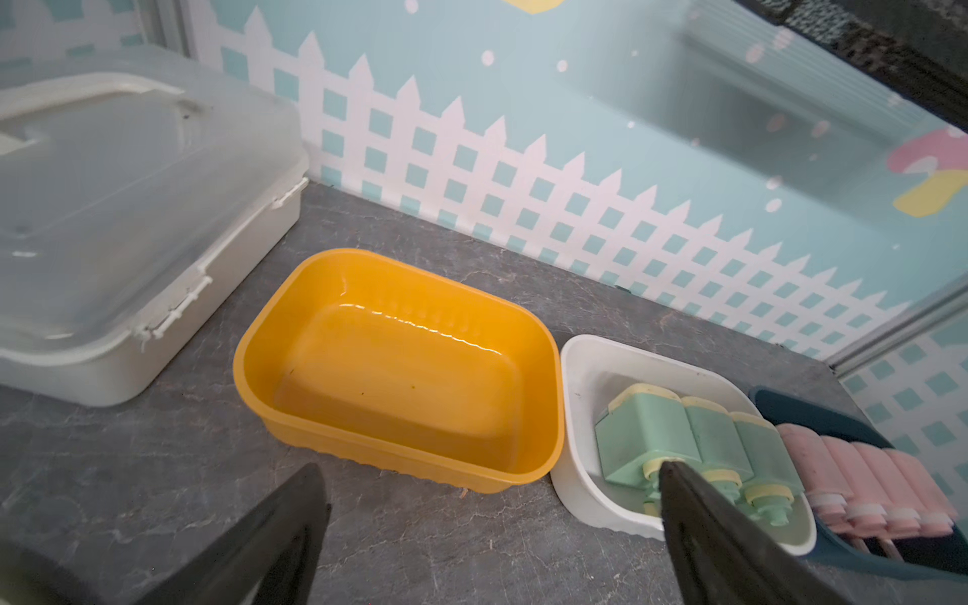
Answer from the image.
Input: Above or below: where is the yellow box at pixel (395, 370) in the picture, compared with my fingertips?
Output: In the picture, the yellow box at pixel (395, 370) is above the fingertips.
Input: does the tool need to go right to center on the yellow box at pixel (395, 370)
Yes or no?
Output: no
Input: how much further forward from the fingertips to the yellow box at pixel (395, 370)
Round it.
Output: The yellow box at pixel (395, 370) is 8in ahead.
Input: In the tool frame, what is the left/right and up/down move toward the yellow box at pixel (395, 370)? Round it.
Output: It's 4in left and 5in down in the gripper's frame.
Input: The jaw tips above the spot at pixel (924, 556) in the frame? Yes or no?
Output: Yes.
